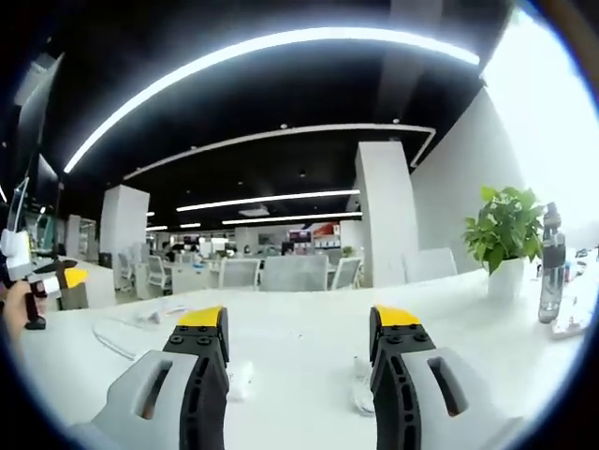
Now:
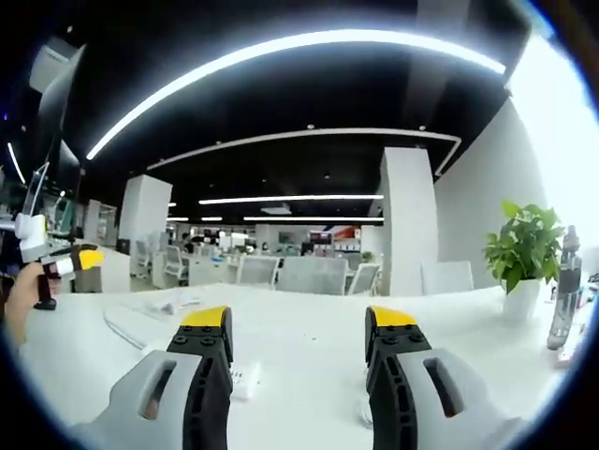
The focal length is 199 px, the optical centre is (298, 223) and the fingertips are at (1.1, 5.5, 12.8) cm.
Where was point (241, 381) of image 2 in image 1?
[232, 381]
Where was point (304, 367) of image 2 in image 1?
[295, 364]
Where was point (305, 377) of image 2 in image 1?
[297, 373]
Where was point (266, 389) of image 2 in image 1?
[260, 388]
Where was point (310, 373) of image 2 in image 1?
[301, 369]
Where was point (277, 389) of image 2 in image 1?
[270, 388]
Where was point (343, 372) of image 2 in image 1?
[335, 365]
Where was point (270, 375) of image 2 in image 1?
[262, 374]
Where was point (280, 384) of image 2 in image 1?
[272, 382]
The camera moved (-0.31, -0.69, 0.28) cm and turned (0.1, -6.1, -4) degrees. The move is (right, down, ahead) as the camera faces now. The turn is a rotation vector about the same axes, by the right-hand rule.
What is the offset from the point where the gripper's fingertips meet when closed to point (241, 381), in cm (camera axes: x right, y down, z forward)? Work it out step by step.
In image 1: (232, 381)
Lens distortion: too large to triangulate
Depth by eye ~ 23.2 cm
Right of the camera ~ -9.0 cm
Down from the camera ~ 25.2 cm
From the fingertips = (right, down, depth) - fingertips = (-9.0, 25.2, 23.2) - (1.1, 5.5, 12.8) = (-10.1, 19.7, 10.4) cm
If I closed now, would that point be between the fingertips? no
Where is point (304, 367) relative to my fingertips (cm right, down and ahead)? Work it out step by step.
In image 1: (295, 364)
Lens distortion: too large to triangulate
Depth by eye ~ 29.4 cm
Right of the camera ~ 1.2 cm
Down from the camera ~ 26.5 cm
From the fingertips = (right, down, depth) - fingertips = (1.2, 26.5, 29.4) - (1.1, 5.5, 12.8) = (0.1, 21.0, 16.6) cm
If I closed now, would that point be between the fingertips? no
